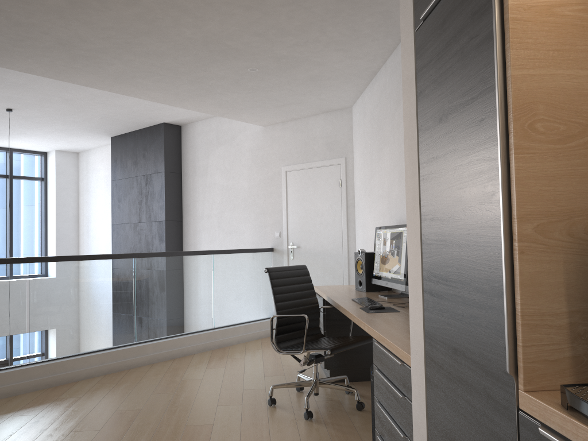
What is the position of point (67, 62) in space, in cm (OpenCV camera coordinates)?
(-187, -130, 420)

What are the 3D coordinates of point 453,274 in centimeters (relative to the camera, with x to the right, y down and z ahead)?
(46, 16, 147)

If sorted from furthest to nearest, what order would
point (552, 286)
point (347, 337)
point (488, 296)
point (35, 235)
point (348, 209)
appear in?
point (35, 235) → point (348, 209) → point (347, 337) → point (488, 296) → point (552, 286)

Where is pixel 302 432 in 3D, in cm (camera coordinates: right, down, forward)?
(5, 131, 316)

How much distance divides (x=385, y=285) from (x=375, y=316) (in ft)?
3.27

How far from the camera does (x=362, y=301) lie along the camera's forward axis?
3.52m

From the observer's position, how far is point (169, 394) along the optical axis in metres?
4.00

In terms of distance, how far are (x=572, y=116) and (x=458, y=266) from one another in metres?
0.49

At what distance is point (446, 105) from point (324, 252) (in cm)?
461

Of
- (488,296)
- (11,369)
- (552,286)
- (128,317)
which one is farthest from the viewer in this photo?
(128,317)

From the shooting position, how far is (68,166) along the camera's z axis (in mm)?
9805

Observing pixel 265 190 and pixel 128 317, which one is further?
pixel 265 190

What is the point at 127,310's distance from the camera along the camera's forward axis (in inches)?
196

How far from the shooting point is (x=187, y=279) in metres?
5.54

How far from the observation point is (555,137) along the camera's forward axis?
1.13 metres

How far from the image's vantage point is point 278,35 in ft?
12.3

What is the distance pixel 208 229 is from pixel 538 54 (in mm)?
6545

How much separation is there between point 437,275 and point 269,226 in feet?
16.8

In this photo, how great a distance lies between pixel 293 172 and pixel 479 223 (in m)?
5.15

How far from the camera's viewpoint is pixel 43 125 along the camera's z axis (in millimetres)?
7646

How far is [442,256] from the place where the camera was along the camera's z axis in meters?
1.55

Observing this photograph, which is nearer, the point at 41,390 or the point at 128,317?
the point at 41,390

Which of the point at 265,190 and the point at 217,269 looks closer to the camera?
the point at 217,269
